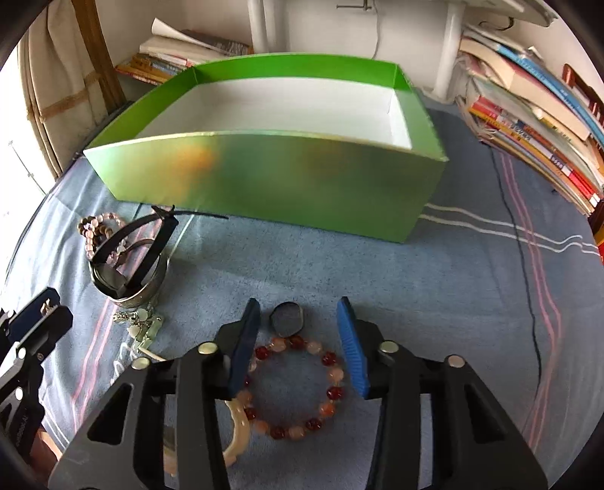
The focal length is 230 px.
Q1. Which of the two, the spot at (191, 102) or the green box at pixel (272, 181), is further from the camera?
A1. the spot at (191, 102)

Q2. Ranking the spot at (439, 289) and the spot at (381, 106) by distance from the camera, which comes out farther?
A2. the spot at (381, 106)

Q3. Given the spot at (197, 124) and the spot at (399, 197), return the one closer to the camera.
A3. the spot at (399, 197)

